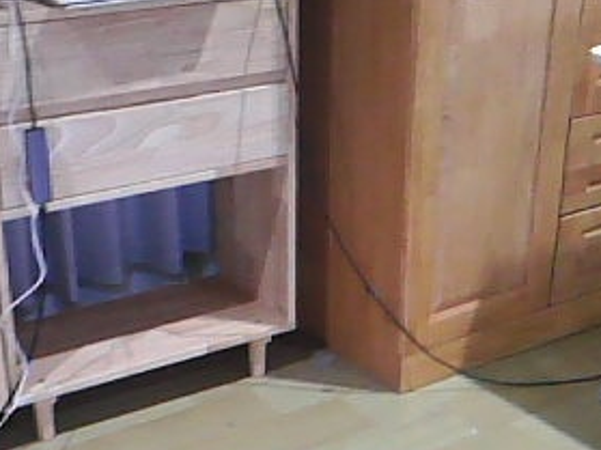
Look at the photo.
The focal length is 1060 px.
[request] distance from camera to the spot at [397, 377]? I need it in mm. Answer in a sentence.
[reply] The depth of the spot at [397, 377] is 2074 millimetres.
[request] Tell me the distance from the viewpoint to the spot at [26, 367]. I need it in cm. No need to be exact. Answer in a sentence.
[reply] The depth of the spot at [26, 367] is 189 centimetres.
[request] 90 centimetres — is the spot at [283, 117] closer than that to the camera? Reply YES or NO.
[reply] NO
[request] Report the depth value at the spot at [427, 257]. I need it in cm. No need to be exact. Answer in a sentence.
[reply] The spot at [427, 257] is at a depth of 200 centimetres.
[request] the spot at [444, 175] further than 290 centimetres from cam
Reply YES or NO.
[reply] NO
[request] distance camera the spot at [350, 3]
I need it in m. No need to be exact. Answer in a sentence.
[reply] Seen from the camera, the spot at [350, 3] lies at a depth of 1.96 metres.
